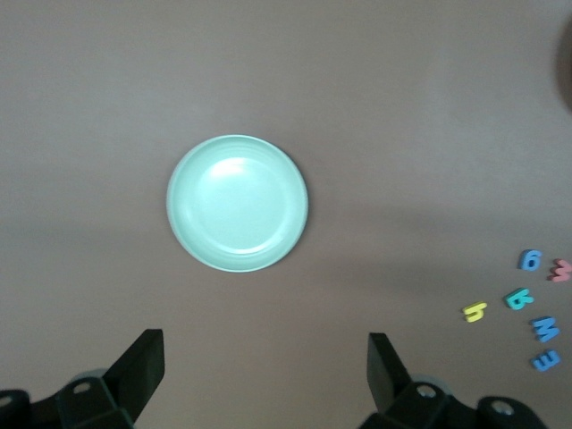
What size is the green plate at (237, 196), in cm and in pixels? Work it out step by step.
Physical size ≈ 20.4 cm
Edges: (167, 203), (307, 203)
Size in the image = 307 − 167 = 140 px
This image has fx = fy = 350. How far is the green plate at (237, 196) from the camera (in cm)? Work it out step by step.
Depth = focal length × physical size / size in the image = 350 × 20.4 / 140 = 51.0 cm
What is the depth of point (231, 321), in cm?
55.5
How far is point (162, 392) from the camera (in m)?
0.58
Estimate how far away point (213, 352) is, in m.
0.56
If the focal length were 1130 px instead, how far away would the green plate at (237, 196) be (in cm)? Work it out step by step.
Depth = focal length × physical size / size in the image = 1130 × 20.4 / 140 = 164.7 cm
